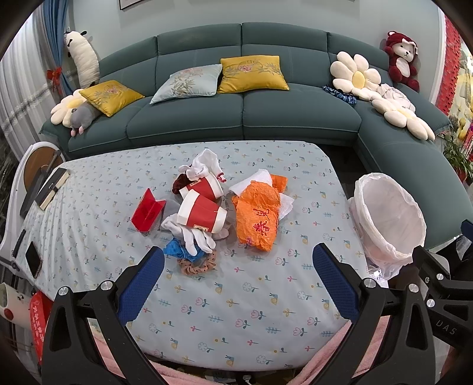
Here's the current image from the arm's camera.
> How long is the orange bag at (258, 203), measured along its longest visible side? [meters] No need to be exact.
0.12 meters.
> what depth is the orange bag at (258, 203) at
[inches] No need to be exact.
14 inches.
